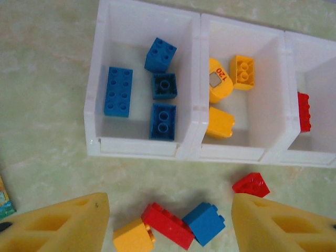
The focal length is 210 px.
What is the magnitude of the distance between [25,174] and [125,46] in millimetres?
217

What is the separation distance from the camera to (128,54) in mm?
306

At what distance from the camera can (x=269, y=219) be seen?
0.066m

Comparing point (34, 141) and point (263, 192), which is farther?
point (263, 192)

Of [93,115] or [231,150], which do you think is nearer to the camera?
[93,115]

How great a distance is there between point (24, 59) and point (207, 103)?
0.250 meters

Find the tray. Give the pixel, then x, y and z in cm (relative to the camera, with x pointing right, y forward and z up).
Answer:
(195, 105), at (3.1, 23.0, 2.3)

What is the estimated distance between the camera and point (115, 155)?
247 millimetres

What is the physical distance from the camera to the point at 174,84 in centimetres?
29.1

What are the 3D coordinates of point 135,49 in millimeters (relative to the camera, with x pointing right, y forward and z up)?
(-49, 310, 116)

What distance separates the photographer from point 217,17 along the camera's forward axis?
25.9cm

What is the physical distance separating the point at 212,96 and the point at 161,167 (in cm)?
12.4

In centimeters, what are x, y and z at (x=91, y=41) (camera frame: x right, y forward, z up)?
(-11.2, 30.1, 12.4)

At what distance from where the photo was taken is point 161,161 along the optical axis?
0.948ft

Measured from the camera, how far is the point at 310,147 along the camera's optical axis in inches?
13.59

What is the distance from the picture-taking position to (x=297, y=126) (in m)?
0.254

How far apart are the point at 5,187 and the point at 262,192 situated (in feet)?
1.081
